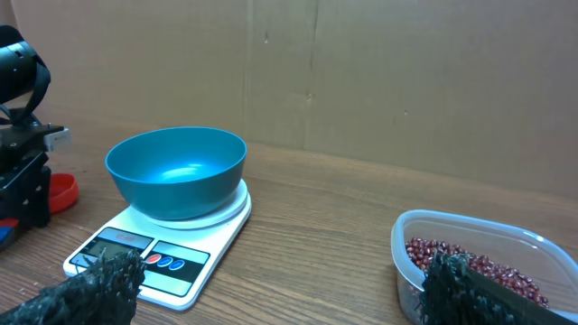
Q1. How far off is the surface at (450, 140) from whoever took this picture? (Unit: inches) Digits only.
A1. 22.1

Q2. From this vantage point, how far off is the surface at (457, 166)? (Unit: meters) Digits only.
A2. 0.576

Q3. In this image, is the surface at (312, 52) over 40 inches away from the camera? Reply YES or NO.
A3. NO

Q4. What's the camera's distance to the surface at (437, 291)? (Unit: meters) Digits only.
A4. 0.091

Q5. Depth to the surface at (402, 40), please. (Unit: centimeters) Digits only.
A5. 52.2

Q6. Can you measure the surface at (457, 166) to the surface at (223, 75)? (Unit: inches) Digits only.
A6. 20.6

